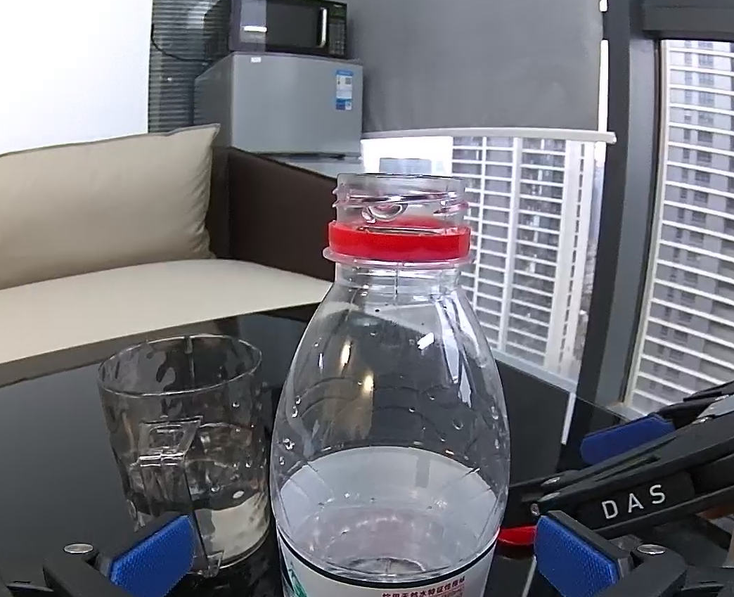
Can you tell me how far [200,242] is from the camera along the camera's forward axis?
146.1 centimetres

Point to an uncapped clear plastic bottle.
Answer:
(392, 434)

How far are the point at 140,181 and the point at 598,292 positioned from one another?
123.2 centimetres

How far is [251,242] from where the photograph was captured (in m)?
1.51

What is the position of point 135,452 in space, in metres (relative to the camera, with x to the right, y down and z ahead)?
(-0.104, 0.065, 0.212)

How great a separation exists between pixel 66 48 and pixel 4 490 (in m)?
1.62

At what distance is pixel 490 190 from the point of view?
1.58 m

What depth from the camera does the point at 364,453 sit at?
120 millimetres

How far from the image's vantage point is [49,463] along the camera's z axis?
33.1cm

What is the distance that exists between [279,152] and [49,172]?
0.80m

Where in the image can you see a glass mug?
[181,448]

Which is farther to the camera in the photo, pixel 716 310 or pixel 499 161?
pixel 499 161

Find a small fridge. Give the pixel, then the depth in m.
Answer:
[280, 103], 1.719 m

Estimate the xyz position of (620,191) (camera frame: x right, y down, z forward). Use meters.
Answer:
(0.616, -0.286, 1.178)

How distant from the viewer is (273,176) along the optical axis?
134.9cm

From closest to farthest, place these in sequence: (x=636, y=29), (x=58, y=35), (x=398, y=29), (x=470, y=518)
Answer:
(x=470, y=518), (x=636, y=29), (x=58, y=35), (x=398, y=29)

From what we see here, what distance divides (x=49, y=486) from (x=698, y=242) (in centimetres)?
140.4

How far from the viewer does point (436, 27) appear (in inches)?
61.67

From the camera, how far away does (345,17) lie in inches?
73.71

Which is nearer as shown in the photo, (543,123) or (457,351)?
(457,351)
